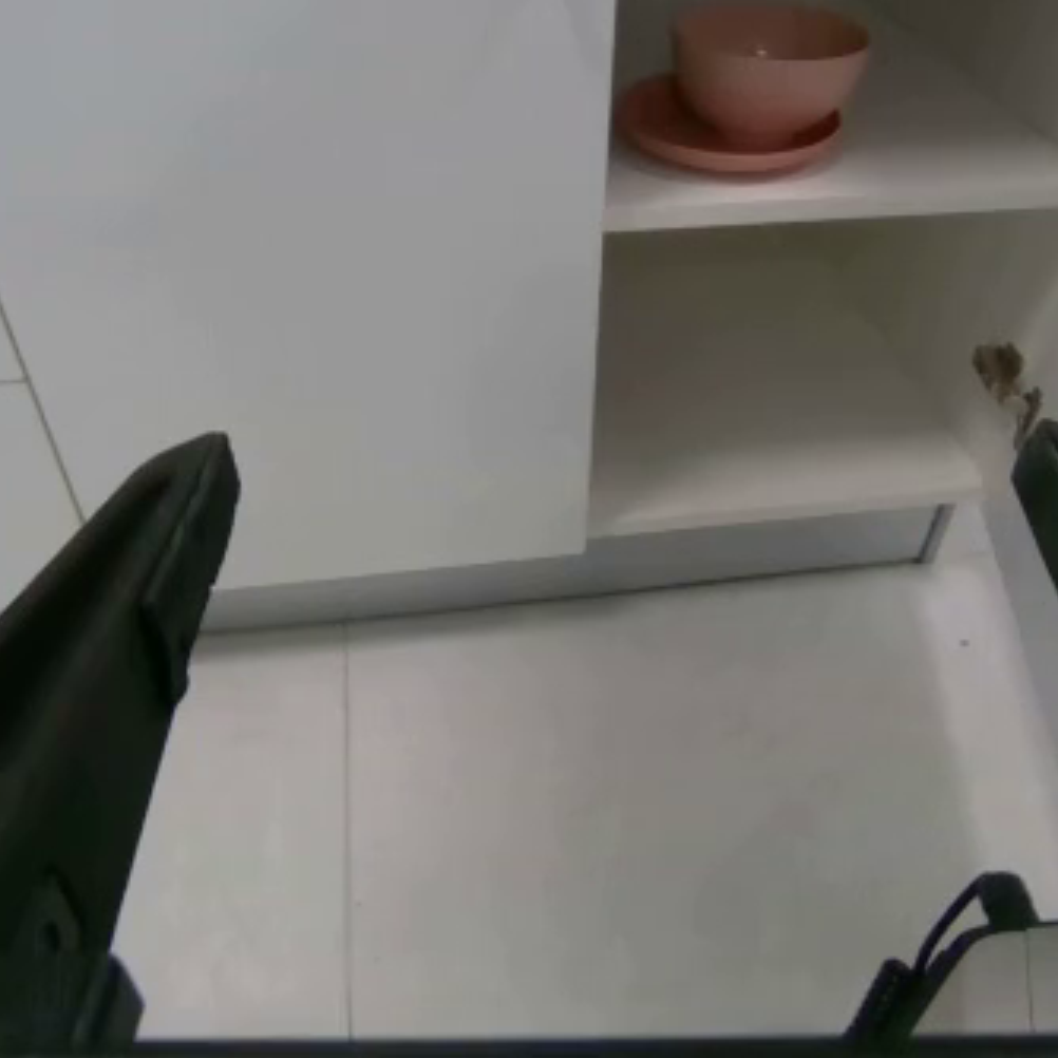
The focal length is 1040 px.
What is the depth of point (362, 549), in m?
0.817
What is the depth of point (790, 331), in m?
1.043
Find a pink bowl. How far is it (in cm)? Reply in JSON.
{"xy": [764, 83], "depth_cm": 70.6}
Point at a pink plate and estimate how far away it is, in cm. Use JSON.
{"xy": [666, 131], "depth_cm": 74.5}
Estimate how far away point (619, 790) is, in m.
0.816
